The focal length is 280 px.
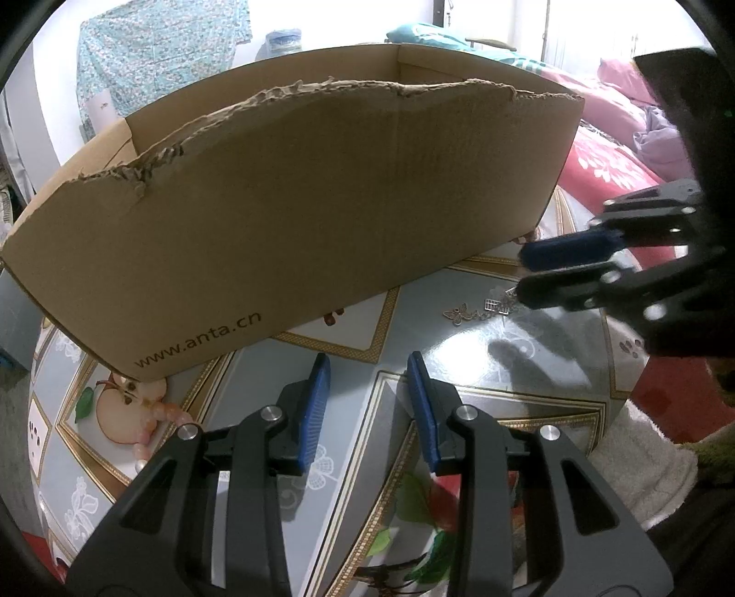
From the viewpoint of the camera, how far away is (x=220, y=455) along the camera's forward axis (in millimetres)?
65

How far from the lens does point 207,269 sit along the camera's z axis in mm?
91

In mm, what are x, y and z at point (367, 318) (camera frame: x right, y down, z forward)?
(-1, 13, 148)

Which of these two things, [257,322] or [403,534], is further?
[257,322]

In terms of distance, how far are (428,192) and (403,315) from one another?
0.216ft

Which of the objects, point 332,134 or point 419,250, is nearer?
point 332,134

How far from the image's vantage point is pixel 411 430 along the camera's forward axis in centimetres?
11.2

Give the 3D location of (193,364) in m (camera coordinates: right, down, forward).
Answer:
(-0.095, 0.038, 0.127)

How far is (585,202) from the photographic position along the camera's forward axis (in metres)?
0.230

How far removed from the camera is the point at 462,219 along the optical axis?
137 millimetres

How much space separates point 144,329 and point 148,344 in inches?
0.46

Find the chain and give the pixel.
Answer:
(483, 310)

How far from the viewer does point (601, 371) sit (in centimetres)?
12.0

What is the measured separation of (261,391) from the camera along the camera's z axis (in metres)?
0.123

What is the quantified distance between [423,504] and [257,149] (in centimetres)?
14.0

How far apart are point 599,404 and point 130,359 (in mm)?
248

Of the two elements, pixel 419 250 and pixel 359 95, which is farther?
pixel 419 250

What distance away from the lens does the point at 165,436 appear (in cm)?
10.4
